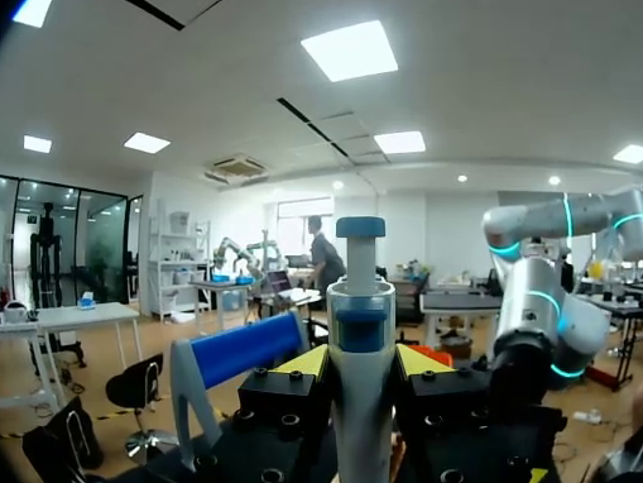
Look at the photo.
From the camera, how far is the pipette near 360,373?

~8.5 cm.

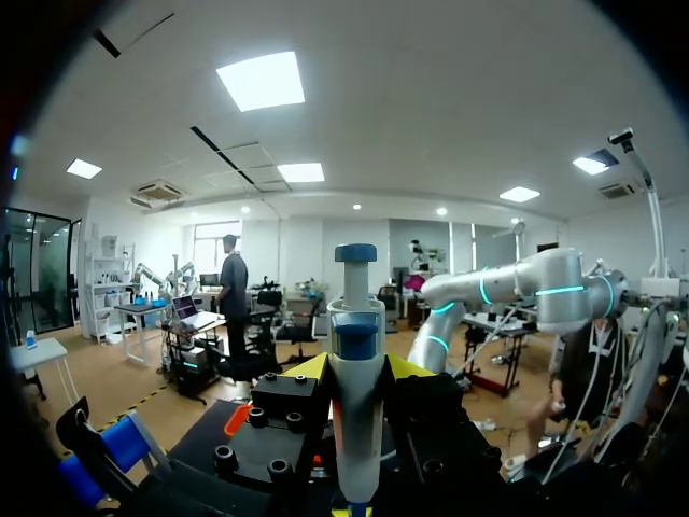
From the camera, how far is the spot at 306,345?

~338.3 cm.

